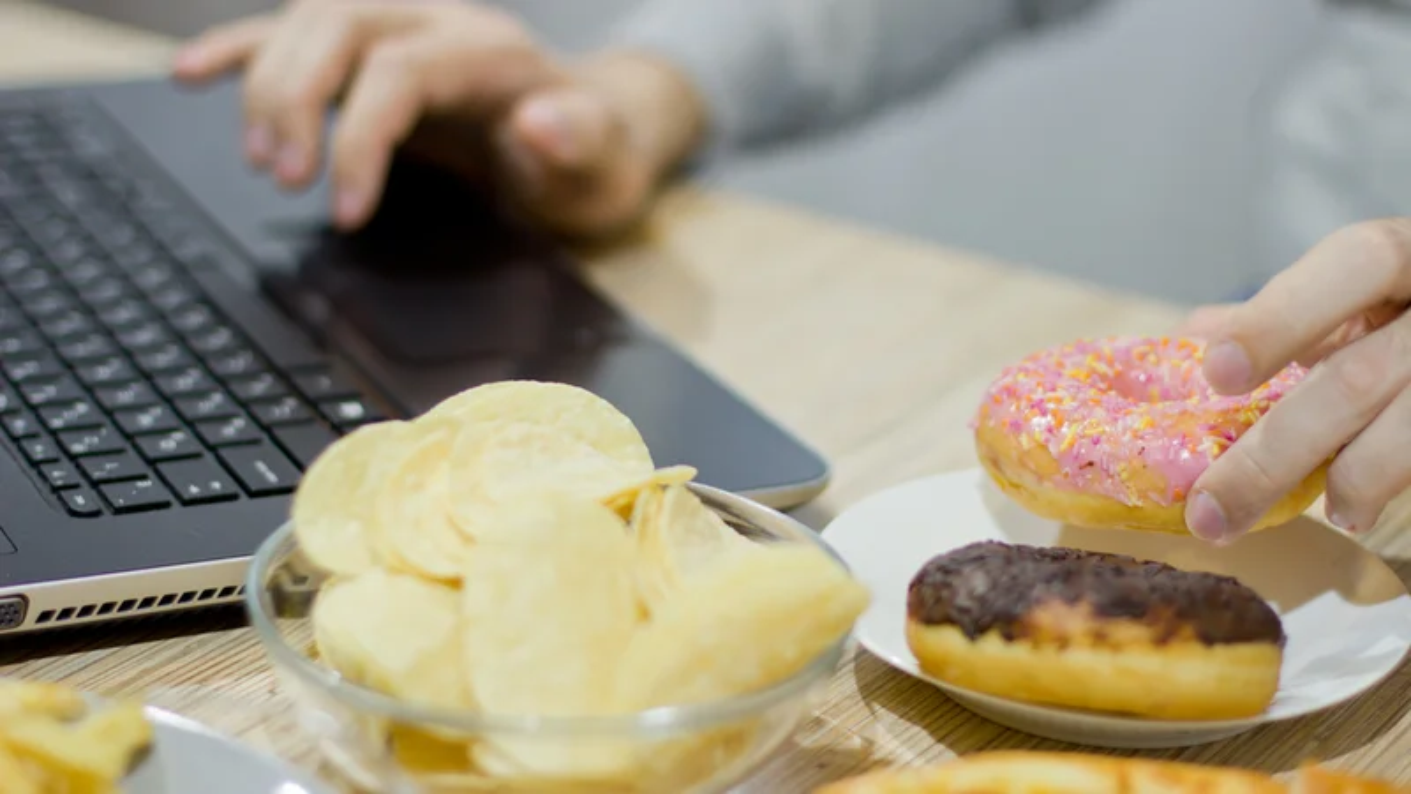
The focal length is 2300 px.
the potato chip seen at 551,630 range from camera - 47 cm
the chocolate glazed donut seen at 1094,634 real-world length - 9 cm
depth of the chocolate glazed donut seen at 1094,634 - 51 cm
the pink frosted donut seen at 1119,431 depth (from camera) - 59 cm
